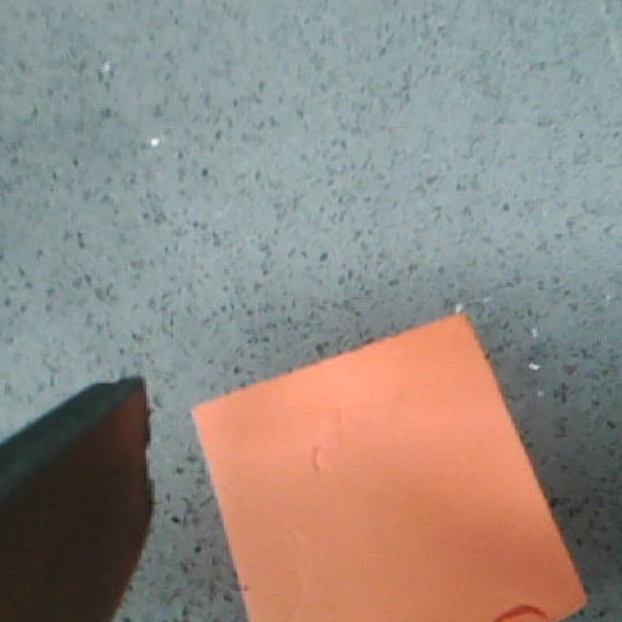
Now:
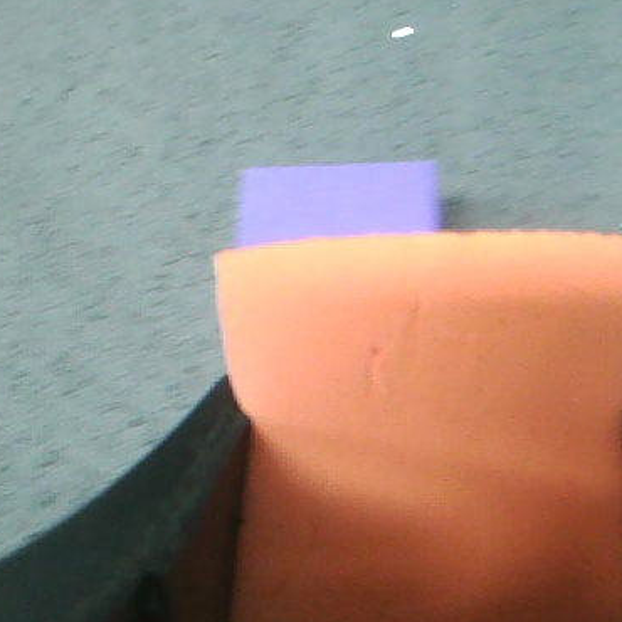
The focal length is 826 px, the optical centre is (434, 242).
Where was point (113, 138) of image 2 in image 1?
out of view
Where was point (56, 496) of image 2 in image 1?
out of view
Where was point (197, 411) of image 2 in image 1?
on the gripper
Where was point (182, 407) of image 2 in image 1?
out of view
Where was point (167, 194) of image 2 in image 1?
out of view
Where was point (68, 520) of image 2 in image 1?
on the gripper
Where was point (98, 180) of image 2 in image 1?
out of view
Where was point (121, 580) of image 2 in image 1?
on the gripper
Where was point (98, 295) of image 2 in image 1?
out of view
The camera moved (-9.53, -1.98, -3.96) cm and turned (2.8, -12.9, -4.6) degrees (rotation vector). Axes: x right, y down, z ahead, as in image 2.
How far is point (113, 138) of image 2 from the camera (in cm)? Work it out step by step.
Match in image 1: out of view, so can't triangulate
Depth: about 34.2 cm
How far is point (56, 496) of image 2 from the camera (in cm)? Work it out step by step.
Match in image 1: out of view, so can't triangulate
Depth: about 27.5 cm
